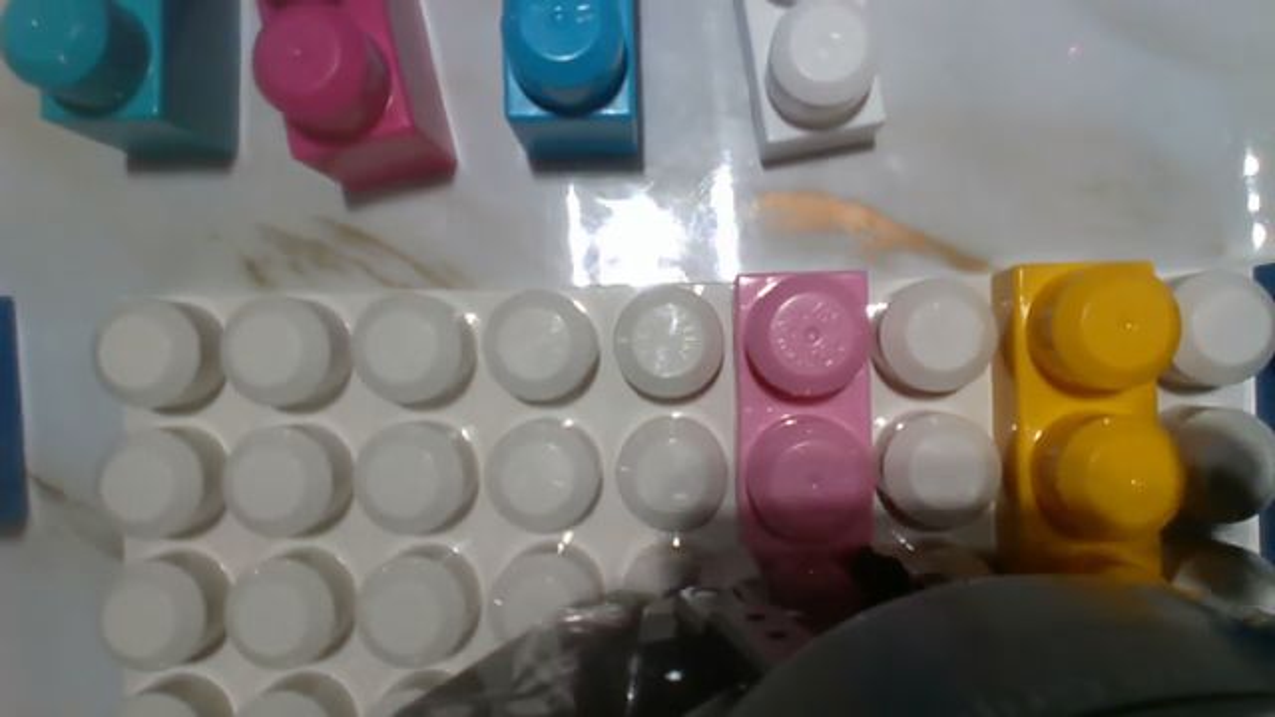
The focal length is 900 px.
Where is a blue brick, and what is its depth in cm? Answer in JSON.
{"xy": [130, 60], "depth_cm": 21.6}
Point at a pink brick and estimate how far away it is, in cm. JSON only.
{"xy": [803, 329], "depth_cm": 20.5}
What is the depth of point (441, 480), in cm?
21.7
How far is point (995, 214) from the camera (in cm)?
24.9
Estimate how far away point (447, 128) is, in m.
0.252
